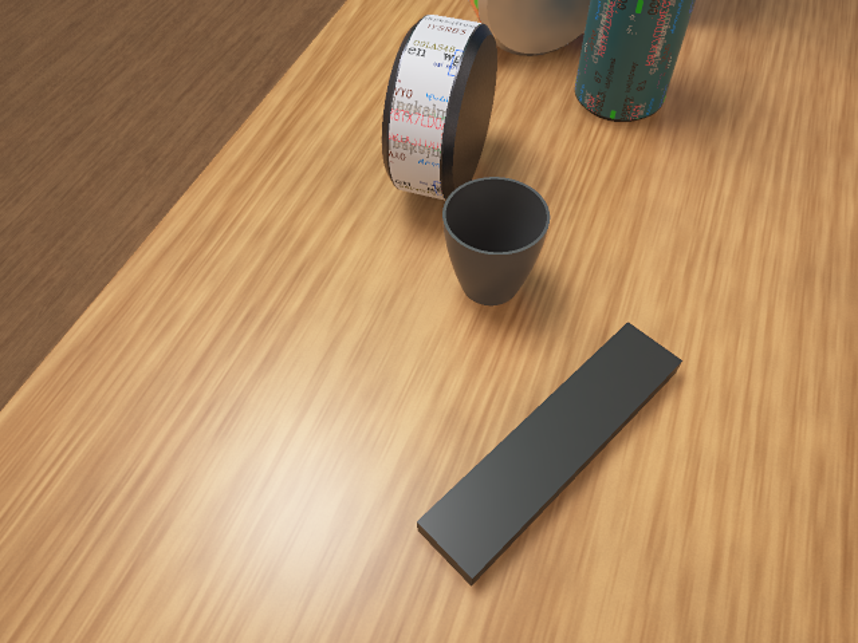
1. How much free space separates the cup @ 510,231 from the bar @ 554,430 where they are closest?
About 4.5 cm.
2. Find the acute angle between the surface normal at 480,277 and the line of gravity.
About 80°.
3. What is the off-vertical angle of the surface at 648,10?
About 0°.
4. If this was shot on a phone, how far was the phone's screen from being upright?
About 55°.
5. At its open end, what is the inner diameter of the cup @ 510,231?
About 4.3 cm.
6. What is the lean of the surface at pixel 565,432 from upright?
About 90°.
